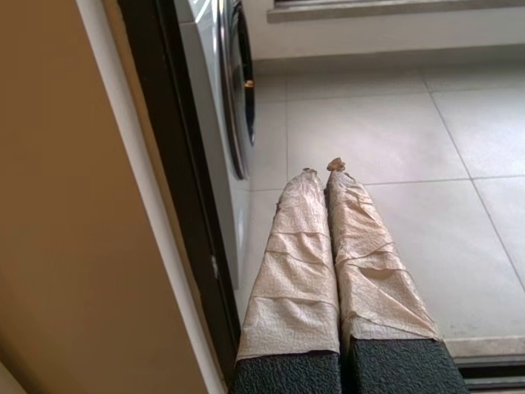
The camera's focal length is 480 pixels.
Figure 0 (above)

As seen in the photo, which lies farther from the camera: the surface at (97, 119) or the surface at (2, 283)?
The more distant is the surface at (2, 283).
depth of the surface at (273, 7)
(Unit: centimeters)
237.2 centimetres.
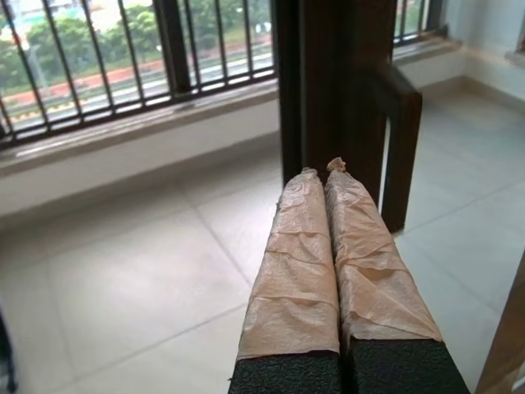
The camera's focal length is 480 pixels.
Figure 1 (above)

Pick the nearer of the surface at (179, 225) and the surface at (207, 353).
That would be the surface at (207, 353).
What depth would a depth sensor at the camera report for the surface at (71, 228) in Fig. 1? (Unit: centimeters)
I'd say 206.9 centimetres.
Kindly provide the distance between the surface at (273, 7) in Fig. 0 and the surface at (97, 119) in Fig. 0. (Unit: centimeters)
Approximately 207.3 centimetres.
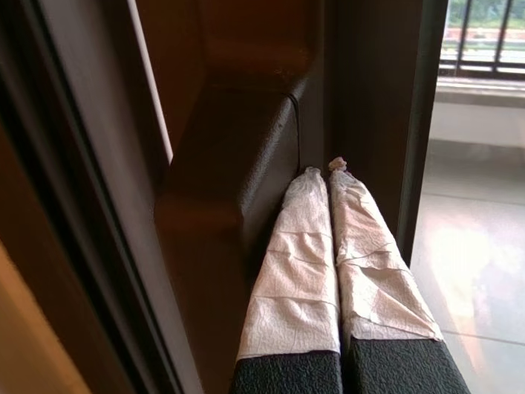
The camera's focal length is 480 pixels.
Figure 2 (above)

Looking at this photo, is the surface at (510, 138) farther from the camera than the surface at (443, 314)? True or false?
true
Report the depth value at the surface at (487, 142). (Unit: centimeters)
I'd say 201.2 centimetres.
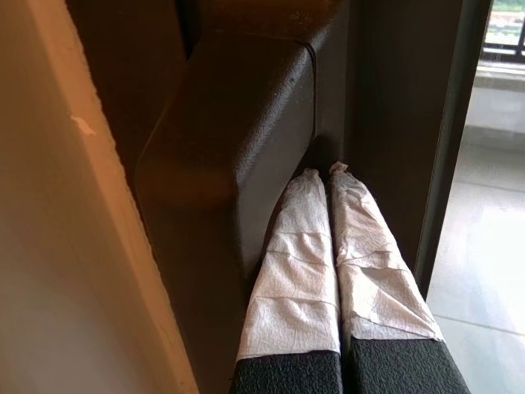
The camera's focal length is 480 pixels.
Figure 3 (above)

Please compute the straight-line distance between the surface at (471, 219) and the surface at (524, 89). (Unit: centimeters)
Just about 62.0 centimetres.
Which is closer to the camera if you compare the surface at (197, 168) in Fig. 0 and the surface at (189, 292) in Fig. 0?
The surface at (197, 168) in Fig. 0 is nearer the lens.
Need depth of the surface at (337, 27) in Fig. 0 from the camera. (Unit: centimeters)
About 233.2 centimetres.
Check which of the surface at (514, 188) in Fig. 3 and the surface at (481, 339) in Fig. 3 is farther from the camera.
The surface at (514, 188) in Fig. 3 is deeper.
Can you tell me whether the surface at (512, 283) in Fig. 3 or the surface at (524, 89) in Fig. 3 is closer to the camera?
That's the surface at (512, 283) in Fig. 3.
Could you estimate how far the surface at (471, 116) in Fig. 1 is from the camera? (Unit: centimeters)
Looks like 256.5 centimetres.
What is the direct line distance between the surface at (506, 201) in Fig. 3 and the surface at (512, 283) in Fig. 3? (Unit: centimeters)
About 42.0 centimetres apart.
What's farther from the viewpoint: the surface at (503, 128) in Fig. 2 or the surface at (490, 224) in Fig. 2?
The surface at (503, 128) in Fig. 2, I'd say.
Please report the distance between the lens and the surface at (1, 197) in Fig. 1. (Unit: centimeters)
The depth is 203.0 centimetres.
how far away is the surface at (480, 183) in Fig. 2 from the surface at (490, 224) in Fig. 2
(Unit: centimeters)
Somewhere around 24.0 centimetres.
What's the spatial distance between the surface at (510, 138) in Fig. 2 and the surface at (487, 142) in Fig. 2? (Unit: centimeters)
Looks like 9.3 centimetres.
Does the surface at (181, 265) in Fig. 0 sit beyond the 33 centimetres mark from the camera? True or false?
true
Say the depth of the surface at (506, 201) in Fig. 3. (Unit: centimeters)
Roughly 168.9 centimetres.
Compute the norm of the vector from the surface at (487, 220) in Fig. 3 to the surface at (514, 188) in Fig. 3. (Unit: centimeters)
approx 22.7 centimetres
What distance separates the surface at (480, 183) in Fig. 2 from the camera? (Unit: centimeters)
Depth: 187.0 centimetres.
